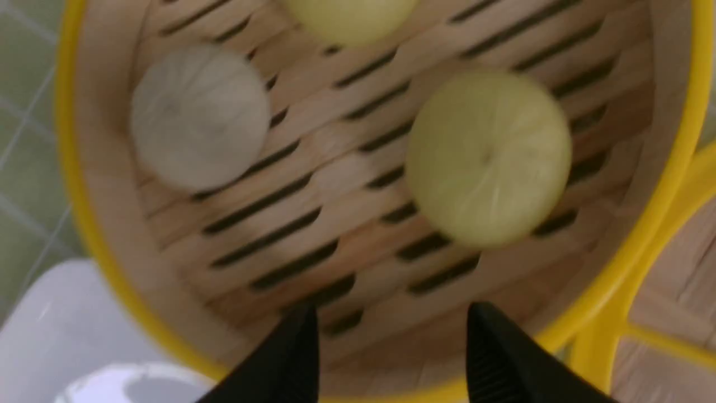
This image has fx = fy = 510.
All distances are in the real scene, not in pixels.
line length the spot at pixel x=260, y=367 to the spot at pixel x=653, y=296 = 15.9 centimeters
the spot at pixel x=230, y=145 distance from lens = 19.8 centimeters
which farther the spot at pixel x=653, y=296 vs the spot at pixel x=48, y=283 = the spot at pixel x=48, y=283
